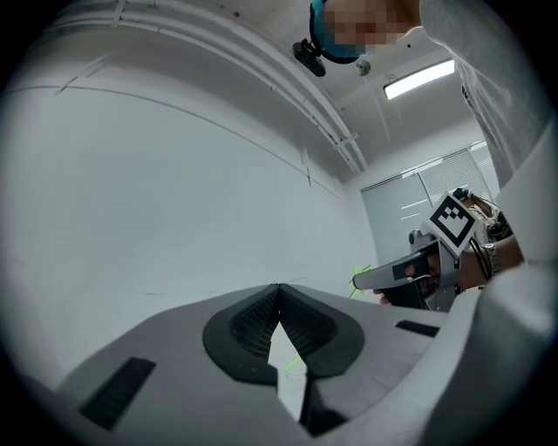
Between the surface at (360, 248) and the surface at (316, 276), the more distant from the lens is the surface at (360, 248).
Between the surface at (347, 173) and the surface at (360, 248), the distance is 149 centimeters.
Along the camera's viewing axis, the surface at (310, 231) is 121 centimeters out.
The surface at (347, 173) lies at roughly 240 centimeters from the camera.
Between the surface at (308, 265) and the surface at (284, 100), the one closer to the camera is the surface at (308, 265).
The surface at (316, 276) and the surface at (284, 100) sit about 264 centimeters from each other.
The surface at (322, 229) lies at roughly 136 centimeters from the camera.
